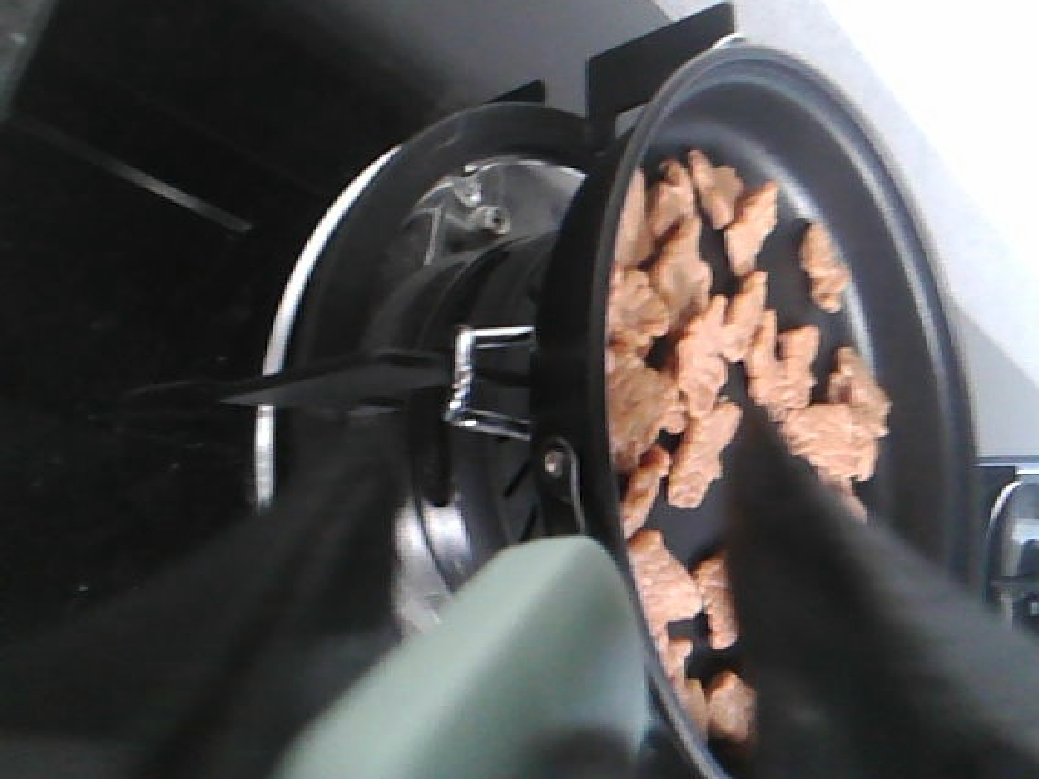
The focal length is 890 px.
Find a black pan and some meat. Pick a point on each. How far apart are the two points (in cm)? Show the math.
Black pan: at (758, 110), depth: about 22.1 cm
Meat: at (708, 432), depth: about 19.4 cm
Offset in the image plane: about 7.7 cm
Depth offset = 22.1 - 19.4 = 2.7 cm
Straight-line distance = sqrt(offset in the image plane^2 + depth offset^2) = sqrt(7.7^2 + 2.7^2) = 8.2 cm
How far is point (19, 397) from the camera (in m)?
0.16
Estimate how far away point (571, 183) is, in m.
0.25
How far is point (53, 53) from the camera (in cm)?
17.3
